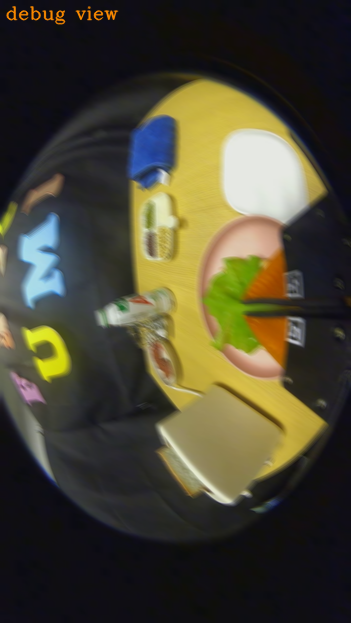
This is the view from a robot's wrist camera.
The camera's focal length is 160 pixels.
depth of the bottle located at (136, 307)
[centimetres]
Around 33.9 cm

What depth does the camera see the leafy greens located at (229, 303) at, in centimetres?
Around 15.6 cm

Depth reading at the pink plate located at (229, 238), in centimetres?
Around 18.6 cm

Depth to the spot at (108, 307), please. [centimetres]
Around 31.9 cm

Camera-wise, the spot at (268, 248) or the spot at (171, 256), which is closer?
The spot at (268, 248)

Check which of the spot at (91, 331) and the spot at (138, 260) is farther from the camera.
The spot at (91, 331)

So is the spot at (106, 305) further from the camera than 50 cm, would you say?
Yes

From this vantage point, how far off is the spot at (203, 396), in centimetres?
Around 27.3 cm

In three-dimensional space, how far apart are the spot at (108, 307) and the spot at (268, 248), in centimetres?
Around 35.2 cm

